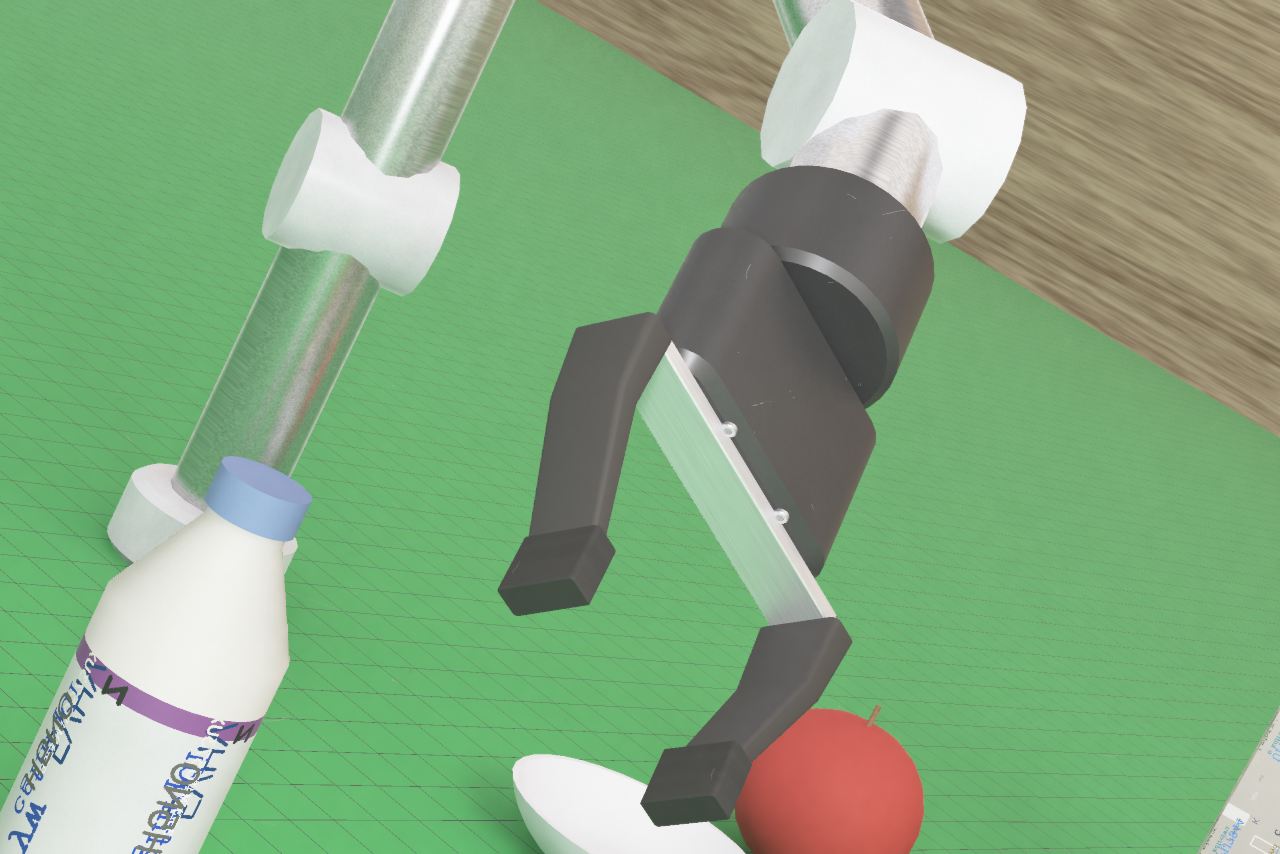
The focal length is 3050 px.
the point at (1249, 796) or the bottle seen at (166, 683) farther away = point at (1249, 796)
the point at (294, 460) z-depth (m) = 1.3
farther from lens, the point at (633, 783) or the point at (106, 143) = point at (106, 143)
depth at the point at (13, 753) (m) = 1.1
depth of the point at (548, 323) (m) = 2.3
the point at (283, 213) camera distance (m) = 1.3
